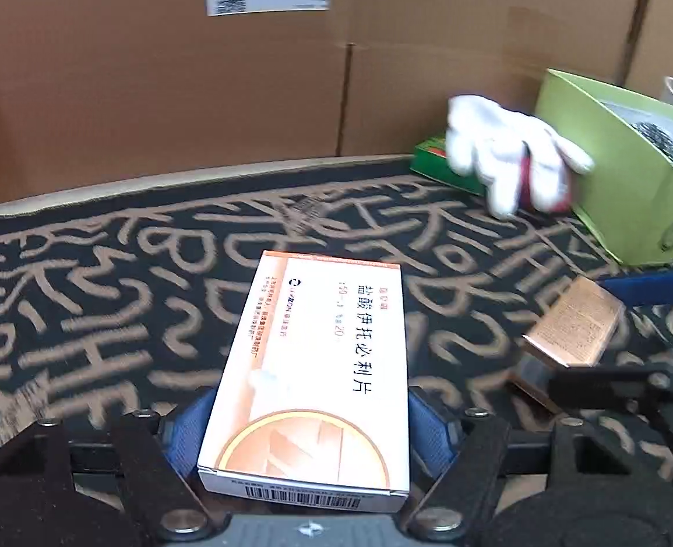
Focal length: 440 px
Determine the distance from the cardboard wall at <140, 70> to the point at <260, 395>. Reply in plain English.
The segment joining the cardboard wall at <140, 70> and the point at <260, 395> has a length of 22.8 centimeters.
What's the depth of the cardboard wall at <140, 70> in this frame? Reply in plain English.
By my estimate, the cardboard wall at <140, 70> is 23.9 centimeters from the camera.
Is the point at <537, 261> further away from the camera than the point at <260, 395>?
Yes
